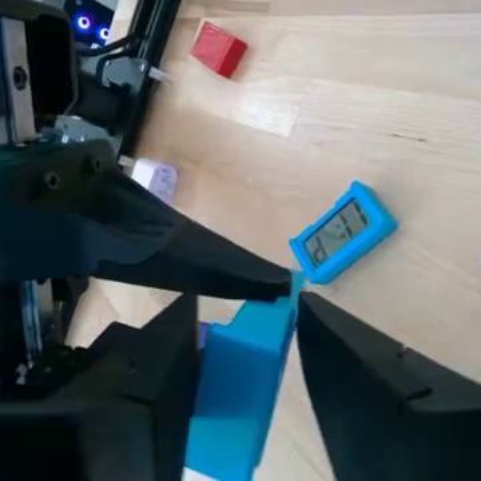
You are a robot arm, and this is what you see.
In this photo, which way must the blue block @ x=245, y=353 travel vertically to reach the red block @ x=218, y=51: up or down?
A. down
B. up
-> B
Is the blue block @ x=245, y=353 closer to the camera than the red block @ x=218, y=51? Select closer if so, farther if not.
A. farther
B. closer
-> B
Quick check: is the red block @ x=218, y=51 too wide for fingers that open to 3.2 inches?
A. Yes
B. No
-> B
